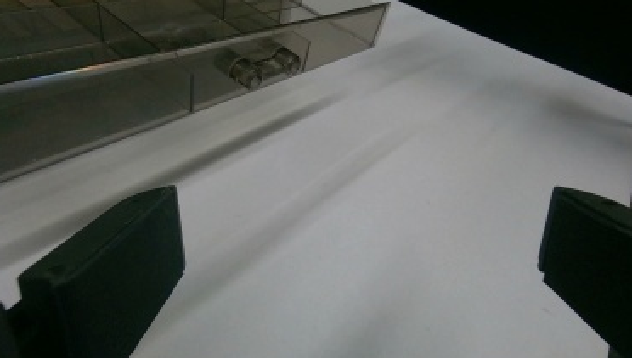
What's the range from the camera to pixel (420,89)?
about 0.368m
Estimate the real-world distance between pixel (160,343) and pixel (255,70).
about 0.120m
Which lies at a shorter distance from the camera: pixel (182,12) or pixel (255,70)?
pixel (255,70)
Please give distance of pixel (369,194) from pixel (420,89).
about 0.178m
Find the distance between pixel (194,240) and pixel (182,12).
about 0.136m
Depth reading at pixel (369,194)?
about 0.240m
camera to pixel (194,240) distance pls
about 0.190m
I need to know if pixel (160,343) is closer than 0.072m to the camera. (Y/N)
N
